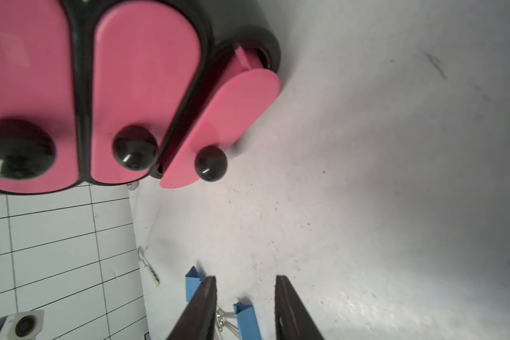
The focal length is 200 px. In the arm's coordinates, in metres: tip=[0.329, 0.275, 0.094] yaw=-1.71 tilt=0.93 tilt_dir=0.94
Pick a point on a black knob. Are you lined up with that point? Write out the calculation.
Black knob: at (14, 148)
Where the gripper would land, going straight down: (323, 246)
Offset right in the picture ≈ -0.074 m
Offset up in the picture ≈ 0.061 m
Picture right, in the arm's axes = (cos(yaw), sin(yaw)) = (cos(-1.71), sin(-1.71)) = (-0.139, -0.990)
Picture up, in the arm's axes = (-sin(yaw), cos(yaw)) = (0.990, -0.139)
Move = offset right * picture right + offset up * picture up = -0.074 * (-0.139, -0.990) + 0.061 * (0.990, -0.139) = (0.071, 0.065) m
Goal = tip + move = (0.329, 0.275) + (0.071, 0.065) = (0.400, 0.340) m
Length of the move = sqrt(0.071^2 + 0.065^2) = 0.096 m
Lined up (within 0.02 m)? 0.096 >= 0.02, so no
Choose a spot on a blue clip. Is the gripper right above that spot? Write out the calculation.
Blue clip: at (247, 323)
Where the gripper would land, going straight down: (323, 246)
Offset right in the picture ≈ -0.075 m
Offset up in the picture ≈ -0.099 m
Picture right, in the arm's axes = (cos(yaw), sin(yaw)) = (cos(-1.71), sin(-1.71)) = (-0.139, -0.990)
Picture up, in the arm's axes = (-sin(yaw), cos(yaw)) = (0.990, -0.139)
Move = offset right * picture right + offset up * picture up = -0.075 * (-0.139, -0.990) + (-0.099) * (0.990, -0.139) = (-0.088, 0.088) m
Goal = tip + move = (0.329, 0.275) + (-0.088, 0.088) = (0.241, 0.363) m
Length of the move = sqrt((-0.088)^2 + 0.088^2) = 0.124 m
Lined up (within 0.02 m)? 0.124 >= 0.02, so no
